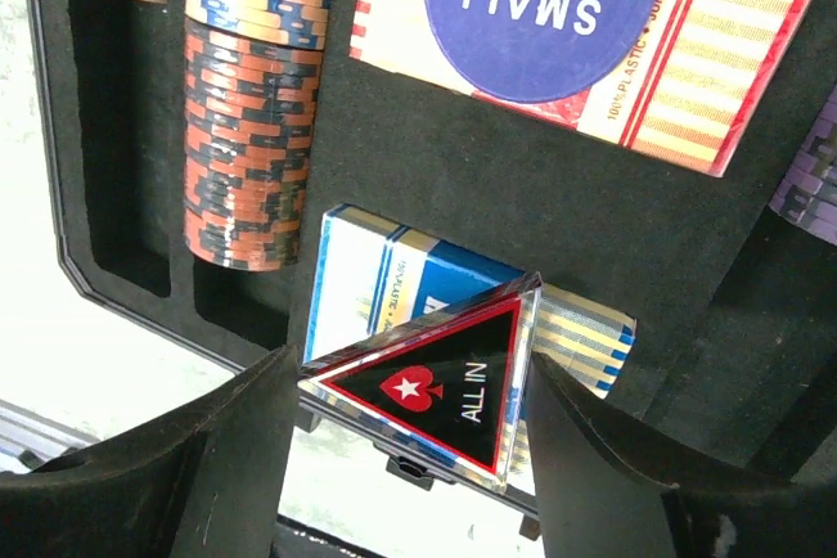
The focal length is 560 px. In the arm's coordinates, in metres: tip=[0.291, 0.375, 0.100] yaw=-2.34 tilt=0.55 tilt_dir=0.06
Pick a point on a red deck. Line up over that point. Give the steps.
Red deck: at (702, 75)
Where the gripper would land: (411, 360)
Gap right in the picture: about 0.056 m
Gap up in the picture: about 0.072 m
Picture right, in the arm's axes = (cos(yaw), sin(yaw)) = (cos(-2.34), sin(-2.34)) = (-0.696, -0.718)
Picture up, in the arm's axes = (-sin(yaw), cos(yaw)) = (0.718, -0.696)
Move = gap right * picture right + gap up * picture up = 0.056 * (-0.696, -0.718) + 0.072 * (0.718, -0.696) = (0.013, -0.090) m
Target = tip + move = (0.291, 0.375) + (0.013, -0.090) = (0.304, 0.285) m
Length of the move = sqrt(0.013^2 + (-0.090)^2) = 0.091 m
Lined up before moving (within 0.02 m)? 0.091 >= 0.02, so no
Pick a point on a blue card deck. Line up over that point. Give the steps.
Blue card deck: at (374, 286)
Where the gripper would land: (411, 360)
Gap right in the picture: about -0.018 m
Gap up in the picture: about 0.012 m
Picture right, in the arm's axes = (cos(yaw), sin(yaw)) = (cos(-2.34), sin(-2.34)) = (-0.696, -0.718)
Picture up, in the arm's axes = (-sin(yaw), cos(yaw)) = (0.718, -0.696)
Move = gap right * picture right + gap up * picture up = -0.018 * (-0.696, -0.718) + 0.012 * (0.718, -0.696) = (0.021, 0.005) m
Target = tip + move = (0.291, 0.375) + (0.021, 0.005) = (0.312, 0.380) m
Length of the move = sqrt(0.021^2 + 0.005^2) = 0.022 m
Lined up before moving (within 0.02 m)? 0.022 >= 0.02, so no
